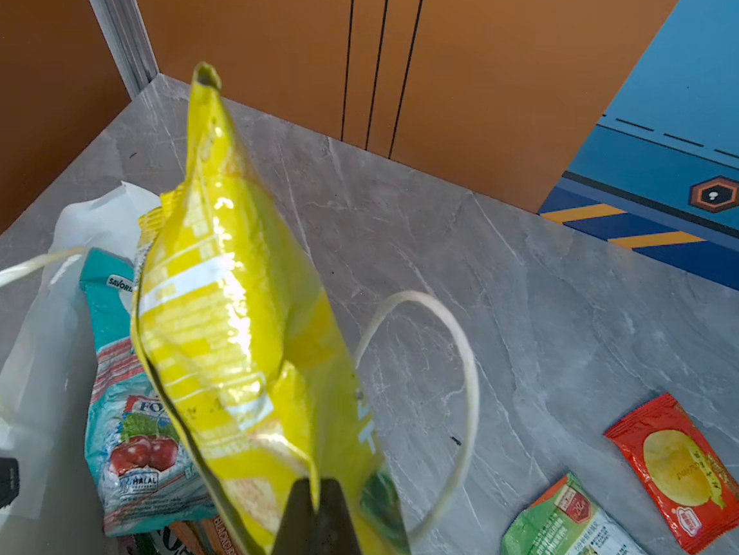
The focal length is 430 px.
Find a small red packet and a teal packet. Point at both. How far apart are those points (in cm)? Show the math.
Small red packet: at (705, 505), depth ~ 39.0 cm
Teal packet: at (147, 479), depth ~ 21.4 cm
Difference across the image ~ 44.8 cm
Depth difference = 39.0 - 21.4 = 17.6 cm
Total distance = sqrt(difference across the image**2 + depth difference**2) = sqrt(44.8**2 + 17.6**2) = 48.1 cm
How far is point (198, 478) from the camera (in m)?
0.234
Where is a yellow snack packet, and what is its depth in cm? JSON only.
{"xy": [237, 339], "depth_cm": 8.7}
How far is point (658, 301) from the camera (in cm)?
50.2
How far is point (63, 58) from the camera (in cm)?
57.5
